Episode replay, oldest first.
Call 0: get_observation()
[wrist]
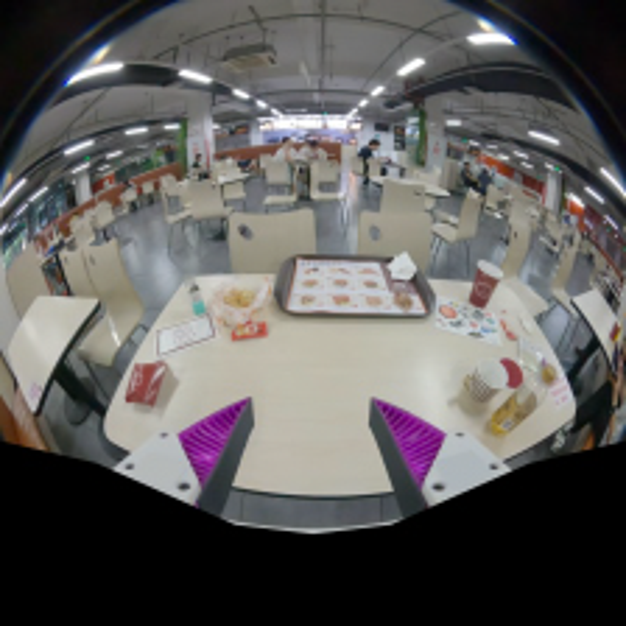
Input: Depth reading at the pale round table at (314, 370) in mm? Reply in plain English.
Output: Approximately 470 mm.
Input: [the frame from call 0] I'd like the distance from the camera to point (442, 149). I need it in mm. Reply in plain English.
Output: Roughly 4694 mm.
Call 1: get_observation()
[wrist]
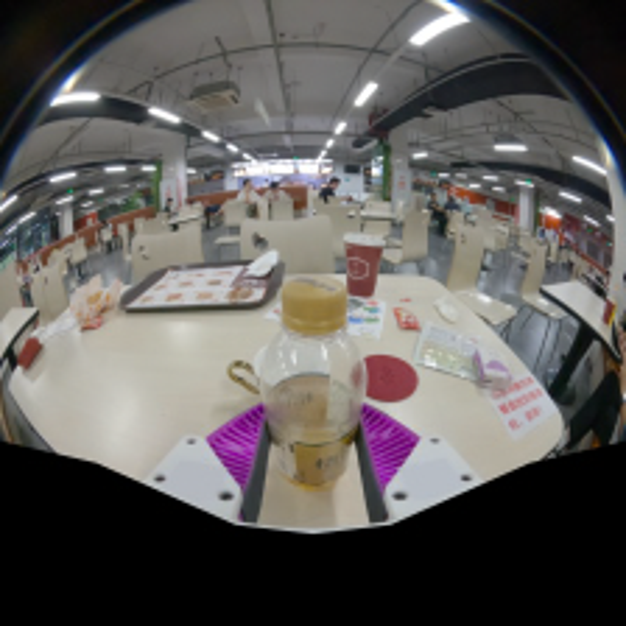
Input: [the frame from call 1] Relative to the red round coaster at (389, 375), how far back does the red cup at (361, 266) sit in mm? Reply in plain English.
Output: 180 mm.
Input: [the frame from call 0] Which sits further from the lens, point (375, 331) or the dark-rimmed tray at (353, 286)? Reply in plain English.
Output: The dark-rimmed tray at (353, 286) is more distant.
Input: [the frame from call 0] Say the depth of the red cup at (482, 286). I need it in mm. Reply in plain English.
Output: 576 mm from the camera.
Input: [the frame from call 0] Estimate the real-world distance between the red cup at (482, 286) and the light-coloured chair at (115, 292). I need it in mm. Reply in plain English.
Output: Just about 1226 mm.
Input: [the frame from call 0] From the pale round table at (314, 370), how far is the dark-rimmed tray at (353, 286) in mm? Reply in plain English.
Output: Best guess: 299 mm.
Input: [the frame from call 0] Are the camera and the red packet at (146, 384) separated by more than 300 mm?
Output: Yes.
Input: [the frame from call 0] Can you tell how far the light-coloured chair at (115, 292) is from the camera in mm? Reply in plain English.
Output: Approximately 679 mm.
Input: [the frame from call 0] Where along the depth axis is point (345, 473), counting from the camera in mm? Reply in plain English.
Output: Maybe 310 mm.
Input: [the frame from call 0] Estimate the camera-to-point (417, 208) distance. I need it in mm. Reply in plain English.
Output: I'd say 1639 mm.
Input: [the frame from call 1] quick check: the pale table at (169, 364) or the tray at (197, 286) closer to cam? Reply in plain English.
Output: the pale table
